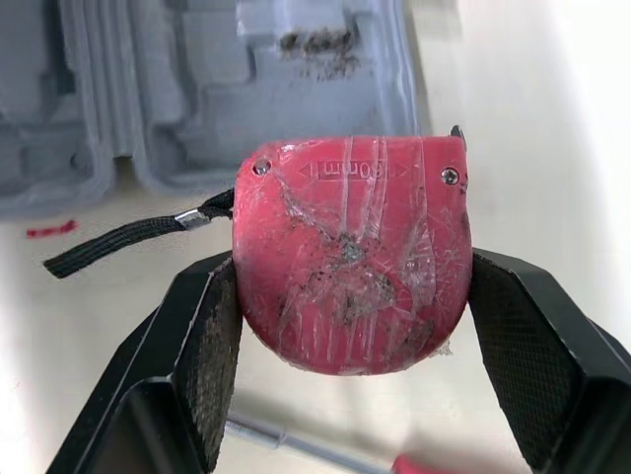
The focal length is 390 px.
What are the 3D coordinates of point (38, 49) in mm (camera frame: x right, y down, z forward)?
(-106, -72, 147)

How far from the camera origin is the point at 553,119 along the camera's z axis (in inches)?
7.53

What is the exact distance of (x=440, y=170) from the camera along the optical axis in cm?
8.8

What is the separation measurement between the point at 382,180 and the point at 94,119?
124mm

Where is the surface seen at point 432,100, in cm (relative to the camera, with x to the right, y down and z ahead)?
(5.4, -6.4, 17.9)

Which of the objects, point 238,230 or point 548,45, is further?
point 548,45

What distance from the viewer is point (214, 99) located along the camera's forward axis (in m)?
0.161

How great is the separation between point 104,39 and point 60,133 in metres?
0.040

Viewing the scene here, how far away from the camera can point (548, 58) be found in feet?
0.629

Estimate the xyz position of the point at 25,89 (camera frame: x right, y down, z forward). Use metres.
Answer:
(-0.111, -0.057, 0.147)

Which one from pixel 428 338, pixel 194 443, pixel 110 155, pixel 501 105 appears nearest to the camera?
pixel 194 443

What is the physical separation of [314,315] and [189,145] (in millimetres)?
104

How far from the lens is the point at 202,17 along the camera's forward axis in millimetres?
162

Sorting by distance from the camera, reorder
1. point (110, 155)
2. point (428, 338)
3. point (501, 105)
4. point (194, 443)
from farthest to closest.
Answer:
1. point (501, 105)
2. point (110, 155)
3. point (428, 338)
4. point (194, 443)

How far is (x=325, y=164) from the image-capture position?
0.288 feet

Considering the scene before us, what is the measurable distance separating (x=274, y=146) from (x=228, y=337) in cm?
4.4

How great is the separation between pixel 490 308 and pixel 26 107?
0.175 meters

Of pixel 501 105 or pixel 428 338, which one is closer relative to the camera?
pixel 428 338

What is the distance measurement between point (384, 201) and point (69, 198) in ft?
0.408

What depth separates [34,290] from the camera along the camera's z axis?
151mm

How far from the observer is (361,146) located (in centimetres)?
8.8

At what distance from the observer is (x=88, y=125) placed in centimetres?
15.0

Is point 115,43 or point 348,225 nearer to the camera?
point 348,225
